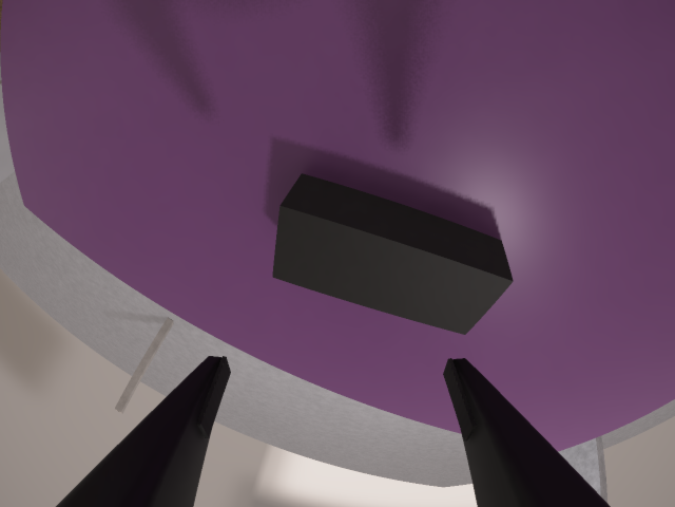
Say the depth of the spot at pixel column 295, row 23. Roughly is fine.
11 cm.
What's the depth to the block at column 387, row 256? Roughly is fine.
14 cm.
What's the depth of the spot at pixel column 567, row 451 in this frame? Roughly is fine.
128 cm.
